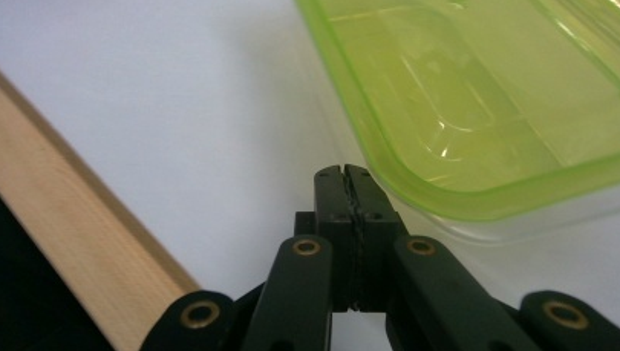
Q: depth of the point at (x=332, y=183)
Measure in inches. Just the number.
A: 3.7
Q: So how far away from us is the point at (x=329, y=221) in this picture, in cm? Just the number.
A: 7.6
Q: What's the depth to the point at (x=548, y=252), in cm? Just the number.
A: 12.5
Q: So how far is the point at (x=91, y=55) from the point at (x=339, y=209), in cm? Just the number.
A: 16.0
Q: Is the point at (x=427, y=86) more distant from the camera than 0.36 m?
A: Nope
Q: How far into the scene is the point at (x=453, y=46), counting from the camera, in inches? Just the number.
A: 7.2
